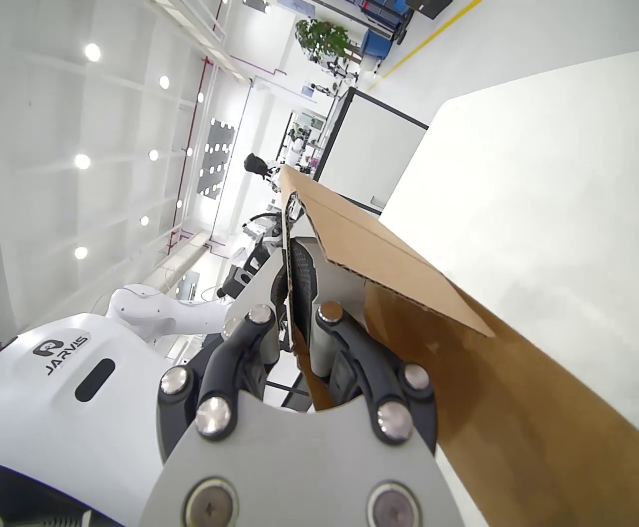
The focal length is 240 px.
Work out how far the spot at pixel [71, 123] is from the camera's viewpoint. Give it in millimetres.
around 3165 millimetres
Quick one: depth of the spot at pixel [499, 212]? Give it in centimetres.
around 32.7 centimetres
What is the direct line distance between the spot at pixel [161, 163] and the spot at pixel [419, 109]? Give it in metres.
around 5.503 metres
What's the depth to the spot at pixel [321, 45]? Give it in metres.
around 3.848 metres
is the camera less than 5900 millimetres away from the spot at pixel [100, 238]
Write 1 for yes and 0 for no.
1
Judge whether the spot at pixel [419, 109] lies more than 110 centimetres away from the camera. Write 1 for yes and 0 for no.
1
